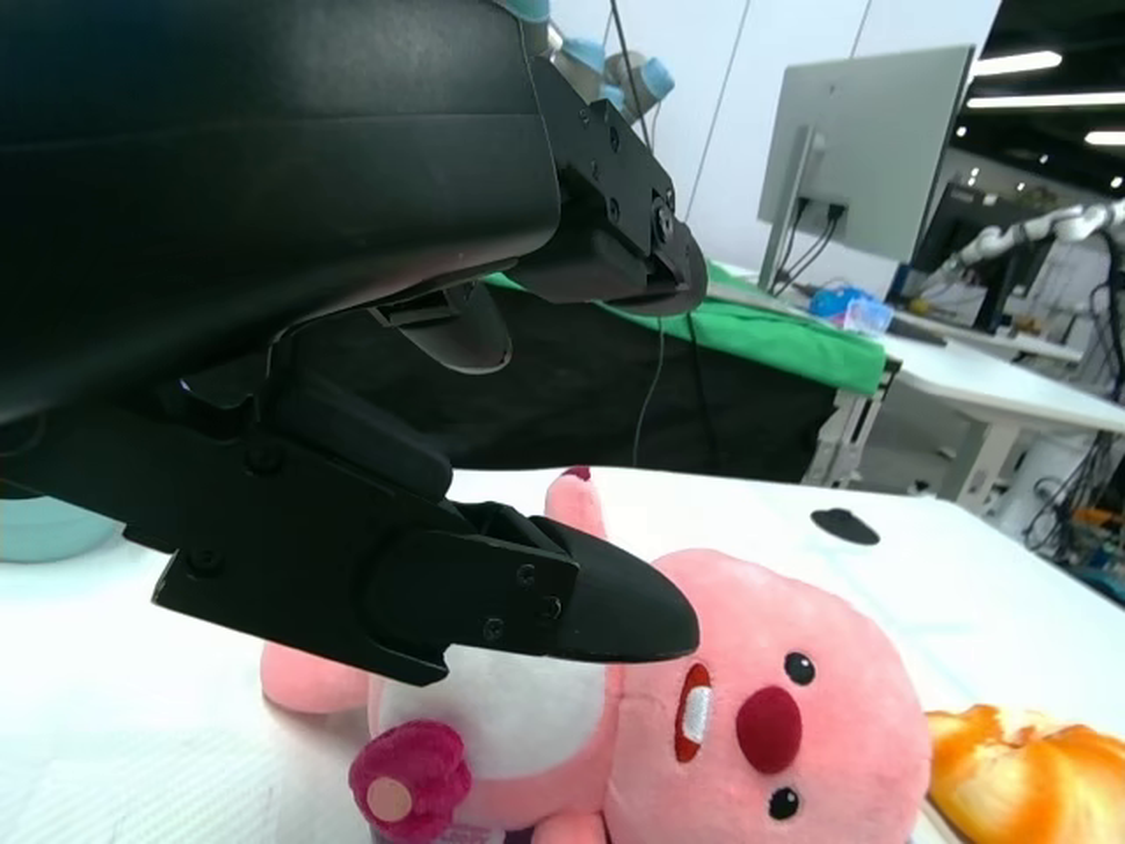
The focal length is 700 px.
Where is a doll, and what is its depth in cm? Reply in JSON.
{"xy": [774, 721], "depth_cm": 20.0}
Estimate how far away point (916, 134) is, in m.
1.232
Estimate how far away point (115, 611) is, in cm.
29.7
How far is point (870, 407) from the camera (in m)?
0.998
